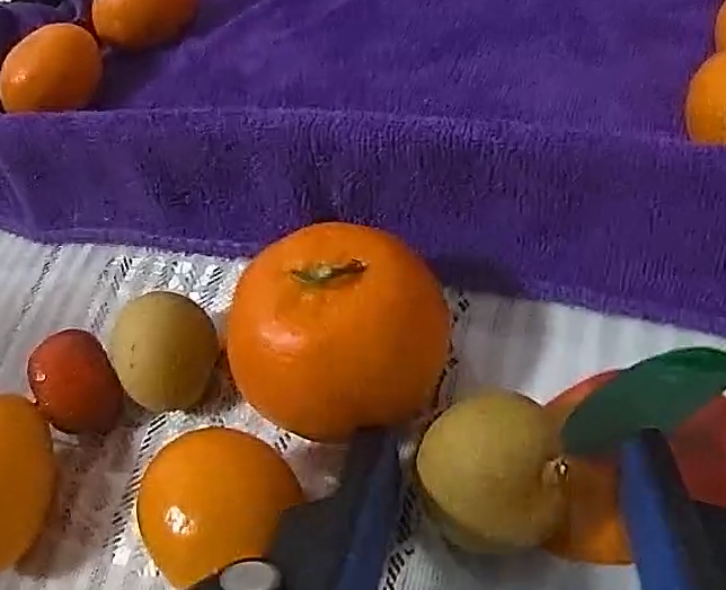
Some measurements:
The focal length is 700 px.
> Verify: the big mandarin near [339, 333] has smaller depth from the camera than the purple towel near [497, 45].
Yes
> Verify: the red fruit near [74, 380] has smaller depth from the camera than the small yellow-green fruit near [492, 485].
No
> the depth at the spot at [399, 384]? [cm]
11.7 centimeters
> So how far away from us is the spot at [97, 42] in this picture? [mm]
244 millimeters
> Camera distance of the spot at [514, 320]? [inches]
5.7 inches
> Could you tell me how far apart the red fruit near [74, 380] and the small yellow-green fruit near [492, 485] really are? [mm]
94 millimeters
